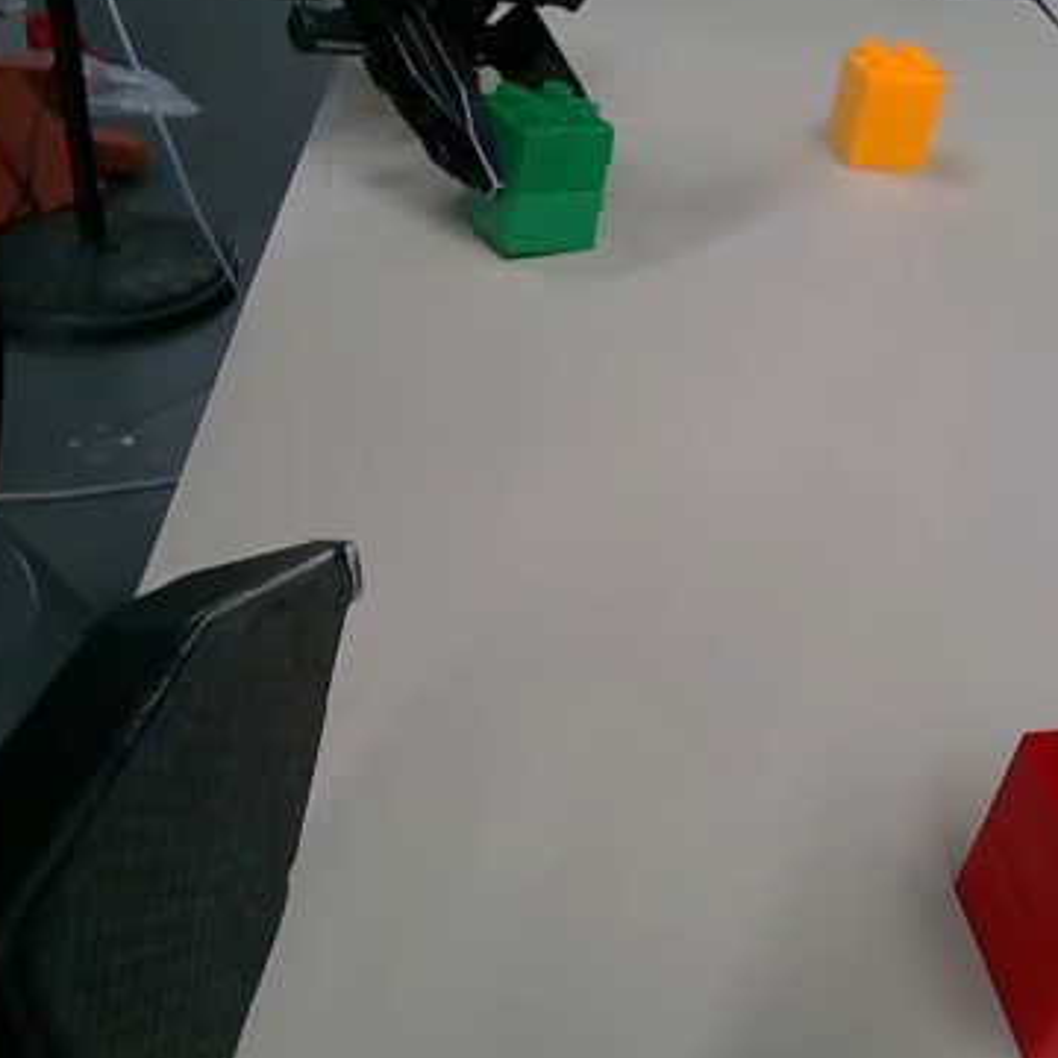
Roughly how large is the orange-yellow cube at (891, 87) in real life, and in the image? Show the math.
Physical size ≈ 4.7 cm
Endpoints: (877, 168), (899, 44)
Size in pixels = √((899 - 877)² + (168 - 44)²) = 126 px
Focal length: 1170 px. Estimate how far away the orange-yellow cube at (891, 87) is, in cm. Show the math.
Depth = focal length × physical size / size in pixels = 1170 × 4.7 / 126 = 43.6 cm
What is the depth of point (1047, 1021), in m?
0.161
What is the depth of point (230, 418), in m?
0.278
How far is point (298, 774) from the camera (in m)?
0.087
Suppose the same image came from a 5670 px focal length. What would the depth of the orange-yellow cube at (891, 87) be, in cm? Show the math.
Depth = focal length × physical size / size in pixels = 5670 × 4.7 / 126 = 211.5 cm
